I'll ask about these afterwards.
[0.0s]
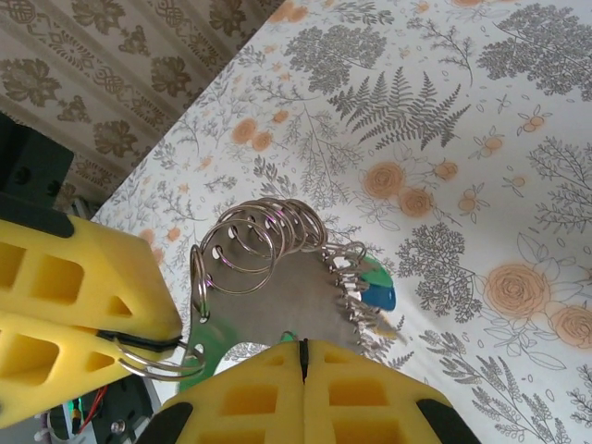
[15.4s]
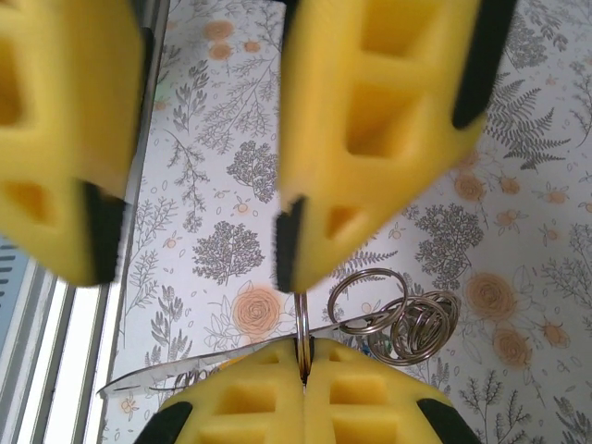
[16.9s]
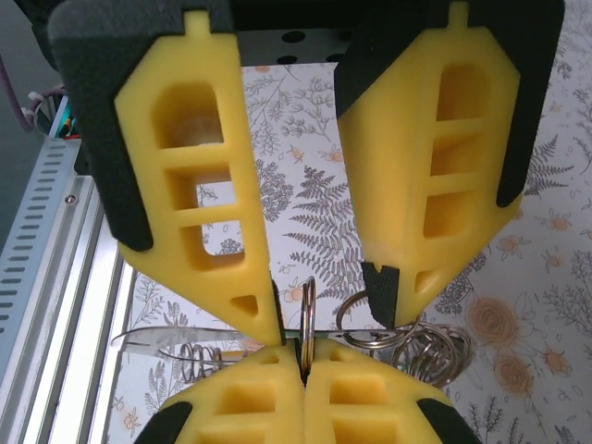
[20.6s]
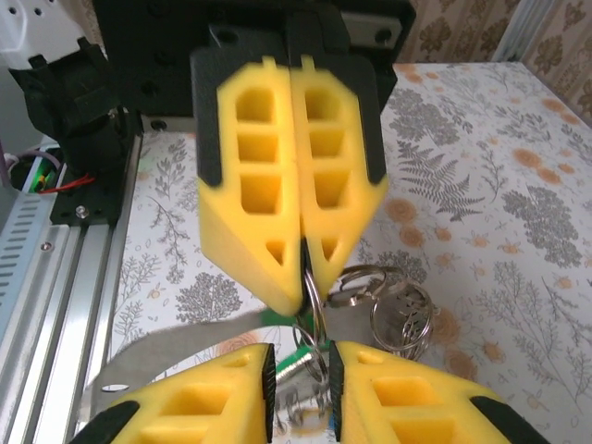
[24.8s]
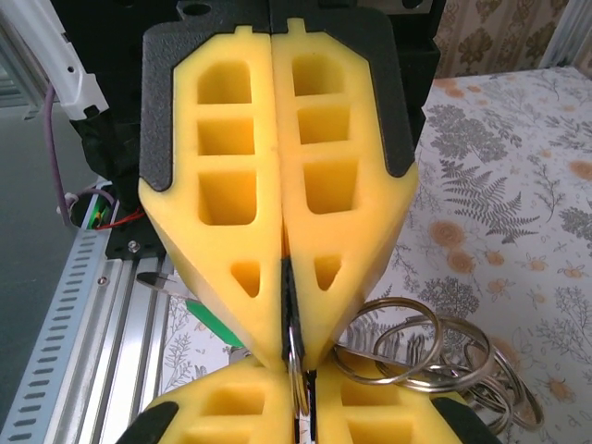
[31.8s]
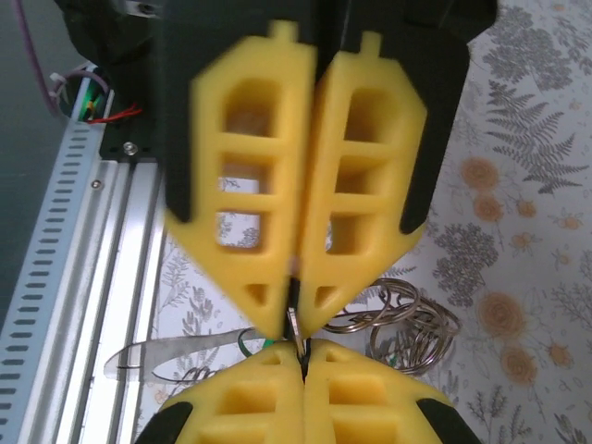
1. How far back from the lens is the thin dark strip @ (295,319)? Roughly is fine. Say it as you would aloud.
Eight centimetres.
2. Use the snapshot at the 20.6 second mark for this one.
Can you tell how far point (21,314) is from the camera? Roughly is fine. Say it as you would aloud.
Thirty-three centimetres.
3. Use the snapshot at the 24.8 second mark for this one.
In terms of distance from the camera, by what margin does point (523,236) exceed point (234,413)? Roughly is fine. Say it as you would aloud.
Thirty-five centimetres.
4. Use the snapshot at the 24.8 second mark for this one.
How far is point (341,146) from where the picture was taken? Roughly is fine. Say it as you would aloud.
Seven centimetres.
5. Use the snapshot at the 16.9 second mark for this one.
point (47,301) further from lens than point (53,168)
No.
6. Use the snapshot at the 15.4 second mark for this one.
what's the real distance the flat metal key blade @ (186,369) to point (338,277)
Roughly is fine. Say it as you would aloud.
Fourteen centimetres.
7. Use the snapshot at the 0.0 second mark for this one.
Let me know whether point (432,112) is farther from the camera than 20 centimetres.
Yes.
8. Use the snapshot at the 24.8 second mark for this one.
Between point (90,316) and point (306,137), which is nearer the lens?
Point (306,137).
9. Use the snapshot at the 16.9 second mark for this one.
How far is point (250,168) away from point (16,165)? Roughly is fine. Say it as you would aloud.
Forty-four centimetres.
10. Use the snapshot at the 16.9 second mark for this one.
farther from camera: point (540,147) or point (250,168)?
Point (540,147).
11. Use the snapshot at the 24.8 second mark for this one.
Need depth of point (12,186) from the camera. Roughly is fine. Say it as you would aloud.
Fifty-two centimetres.
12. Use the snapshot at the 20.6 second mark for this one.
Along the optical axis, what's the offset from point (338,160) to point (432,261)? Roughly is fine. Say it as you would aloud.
Thirty centimetres.
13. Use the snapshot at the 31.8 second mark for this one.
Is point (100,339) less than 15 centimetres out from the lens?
No.
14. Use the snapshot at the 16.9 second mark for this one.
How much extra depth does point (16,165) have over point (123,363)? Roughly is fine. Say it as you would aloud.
Nine centimetres.
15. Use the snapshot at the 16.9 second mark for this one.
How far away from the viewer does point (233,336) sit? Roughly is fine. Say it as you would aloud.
Thirty centimetres.
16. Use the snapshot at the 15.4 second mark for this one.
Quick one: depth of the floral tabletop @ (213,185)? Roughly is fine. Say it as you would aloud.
Thirty-five centimetres.
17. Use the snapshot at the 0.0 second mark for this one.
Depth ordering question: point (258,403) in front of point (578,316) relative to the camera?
Yes.
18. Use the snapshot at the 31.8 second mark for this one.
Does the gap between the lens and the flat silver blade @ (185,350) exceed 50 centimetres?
No.
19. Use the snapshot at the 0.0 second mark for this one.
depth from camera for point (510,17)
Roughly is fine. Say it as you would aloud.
Thirty-five centimetres.
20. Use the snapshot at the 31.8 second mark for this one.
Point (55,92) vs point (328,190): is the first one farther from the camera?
Yes.
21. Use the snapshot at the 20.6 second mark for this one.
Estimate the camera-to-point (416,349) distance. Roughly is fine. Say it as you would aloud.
Thirty-three centimetres.
